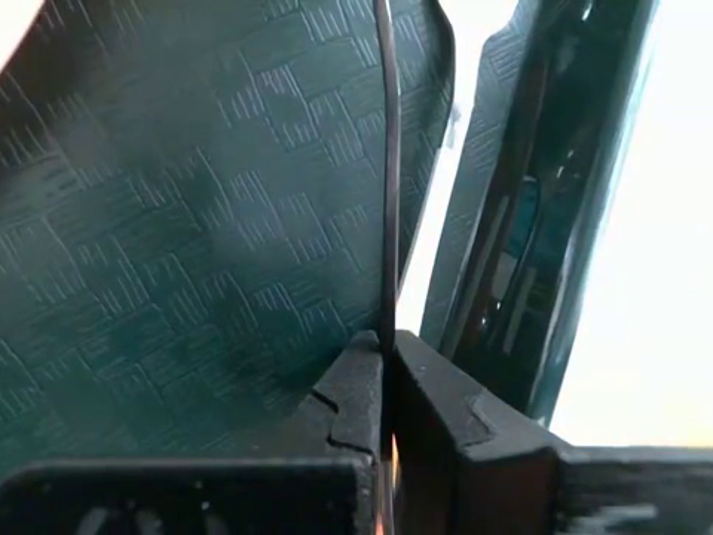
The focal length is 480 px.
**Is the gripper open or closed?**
The gripper looks closed, with its jaws together around a thin dark strip.

**Calculate the distance from the surface at (483, 500) to the tray floor at (184, 237). Answer in centimeters. Digits only.**
7.0

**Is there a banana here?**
No, there is no banana in view.

**Find the depth of the tray floor at (184, 237). Answer in centimeters. Digits only.**
9.3

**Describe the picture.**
A black gripper holds a thin dark strip above a dark green surface with a woven pattern, with a slim white utensil-like object lying behind it.

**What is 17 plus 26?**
It's 43.

